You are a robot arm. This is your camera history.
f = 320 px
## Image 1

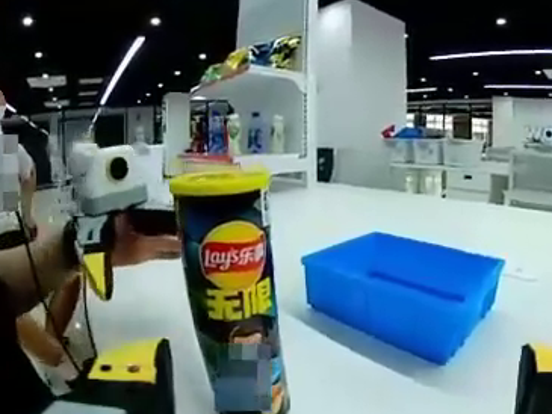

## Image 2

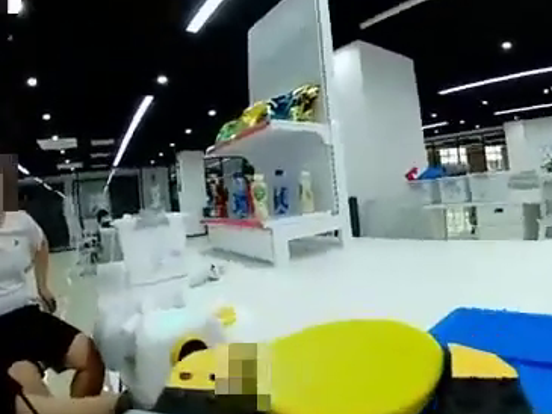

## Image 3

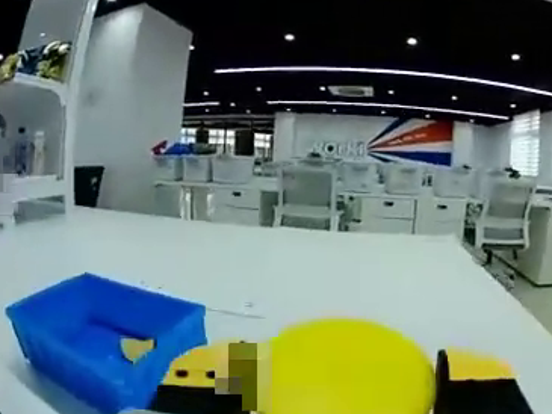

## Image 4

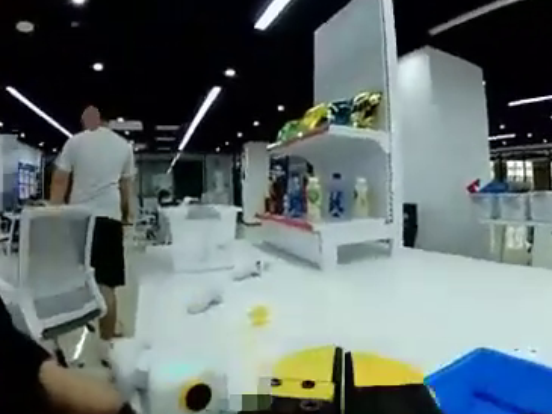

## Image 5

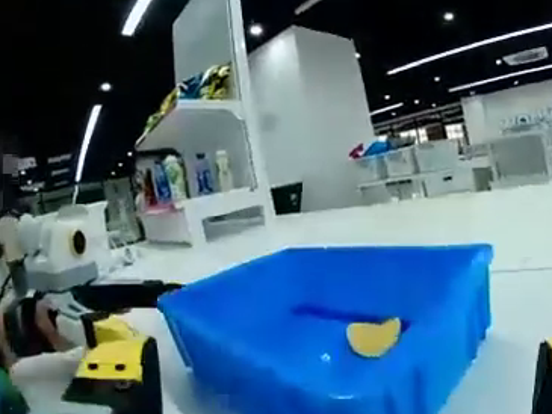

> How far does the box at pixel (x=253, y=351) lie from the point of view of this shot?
0.14 meters.
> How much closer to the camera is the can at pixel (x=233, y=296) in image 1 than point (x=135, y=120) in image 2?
4.63 meters.
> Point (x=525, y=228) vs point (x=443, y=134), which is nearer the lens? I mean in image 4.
Point (x=525, y=228).
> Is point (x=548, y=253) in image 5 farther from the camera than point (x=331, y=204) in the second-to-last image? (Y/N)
N.
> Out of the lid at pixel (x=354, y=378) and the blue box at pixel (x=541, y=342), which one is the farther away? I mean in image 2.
The blue box.
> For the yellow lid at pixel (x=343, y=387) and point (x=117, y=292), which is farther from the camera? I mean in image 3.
Point (x=117, y=292).
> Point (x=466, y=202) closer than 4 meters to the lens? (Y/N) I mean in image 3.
Y.
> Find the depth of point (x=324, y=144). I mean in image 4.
1.34 meters.
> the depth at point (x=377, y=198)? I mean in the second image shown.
2.89 meters.
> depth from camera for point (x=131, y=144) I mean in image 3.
2.87 meters.
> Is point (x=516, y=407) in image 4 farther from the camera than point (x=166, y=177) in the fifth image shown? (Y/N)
N.
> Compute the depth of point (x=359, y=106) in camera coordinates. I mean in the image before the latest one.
1.26 meters.
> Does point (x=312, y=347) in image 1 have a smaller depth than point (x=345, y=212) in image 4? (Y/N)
Y.
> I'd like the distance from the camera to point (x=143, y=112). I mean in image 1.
6.49 meters.
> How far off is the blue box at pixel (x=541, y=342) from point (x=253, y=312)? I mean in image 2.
0.60 meters.
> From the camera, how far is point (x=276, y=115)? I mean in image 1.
1.43 meters.
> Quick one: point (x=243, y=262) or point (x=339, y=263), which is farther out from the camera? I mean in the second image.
Point (x=243, y=262).
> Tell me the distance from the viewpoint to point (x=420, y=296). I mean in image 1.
0.28 meters.
